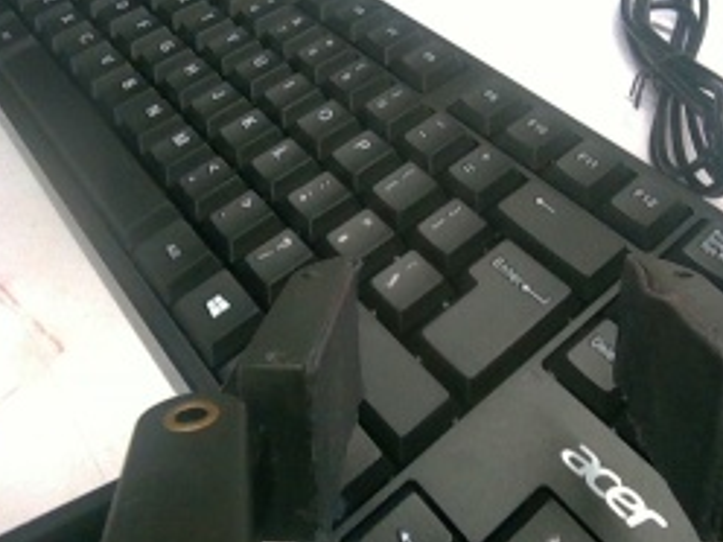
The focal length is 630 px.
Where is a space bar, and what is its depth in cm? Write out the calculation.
Pixel: (135, 208)
Endpoints: (46, 172), (103, 126)
Size in pixels = sqrt((103 - 46)^2 + (172 - 126)^2) = 73 px
True size: about 2.2 cm
Distance = focal length * true size / size in pixels = 630 * 2.2 / 73 = 19.0 cm
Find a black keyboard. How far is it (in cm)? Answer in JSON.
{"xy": [263, 132], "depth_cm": 18.7}
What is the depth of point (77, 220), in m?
0.182
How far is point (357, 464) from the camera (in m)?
0.128
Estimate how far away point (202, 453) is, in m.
0.064
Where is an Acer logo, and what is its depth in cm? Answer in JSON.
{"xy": [625, 502], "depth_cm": 12.2}
